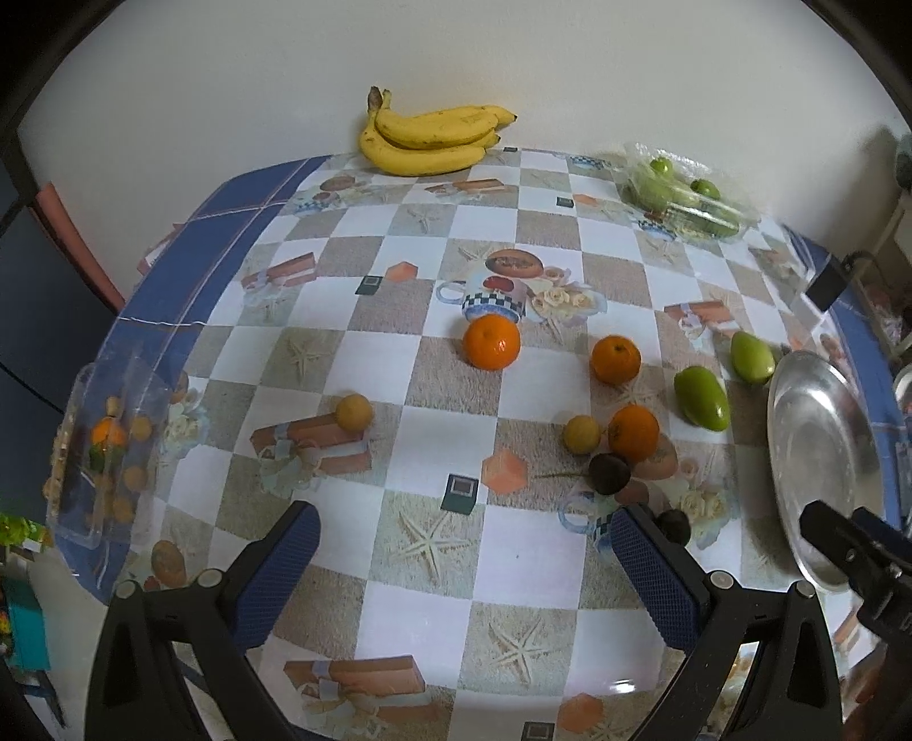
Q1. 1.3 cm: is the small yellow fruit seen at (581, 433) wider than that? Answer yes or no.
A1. Yes

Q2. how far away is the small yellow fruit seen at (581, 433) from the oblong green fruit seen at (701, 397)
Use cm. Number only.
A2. 9.8

